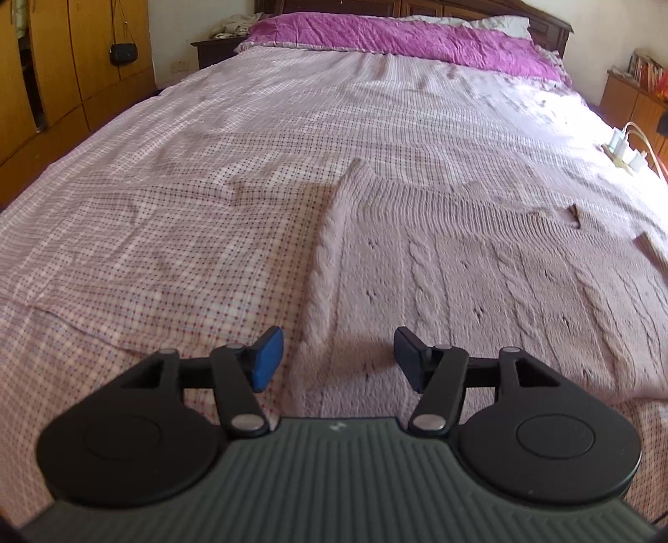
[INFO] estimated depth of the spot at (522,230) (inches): 11
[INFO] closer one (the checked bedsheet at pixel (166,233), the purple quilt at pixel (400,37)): checked bedsheet
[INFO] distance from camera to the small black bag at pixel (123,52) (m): 1.36
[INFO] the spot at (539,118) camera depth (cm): 67
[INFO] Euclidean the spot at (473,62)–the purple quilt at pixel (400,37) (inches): 14
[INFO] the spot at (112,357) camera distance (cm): 16
